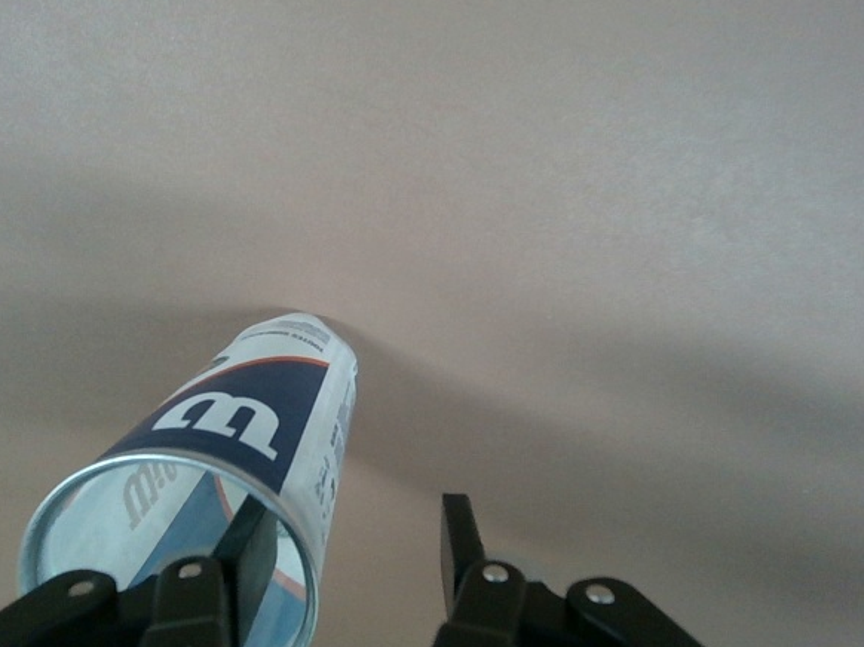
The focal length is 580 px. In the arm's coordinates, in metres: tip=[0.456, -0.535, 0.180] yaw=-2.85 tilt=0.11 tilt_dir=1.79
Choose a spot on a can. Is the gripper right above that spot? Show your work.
Can: at (259, 431)
Where the gripper would land: (378, 373)
Error right in the image ≈ -0.030 m
Error up in the image ≈ 0.029 m (measured parallel to the ground, though from here the point appears below the landing spot)
Image right, in the arm's axes = (cos(yaw), sin(yaw)) = (cos(-2.85), sin(-2.85)) = (-0.958, -0.287)
Image up, in the arm's axes = (-sin(yaw), cos(yaw)) = (0.287, -0.958)
Move = error right × image right + error up × image up = -0.030 × (-0.958, -0.287) + 0.029 × (0.287, -0.958) = (0.037, -0.019) m
Goal = tip + move = (0.456, -0.535) + (0.037, -0.019) = (0.493, -0.554) m
Length of the move = √(0.037² + (-0.019)²) = 0.042 m
Lined up (within 0.02 m)? 0.042 ≥ 0.02, so no
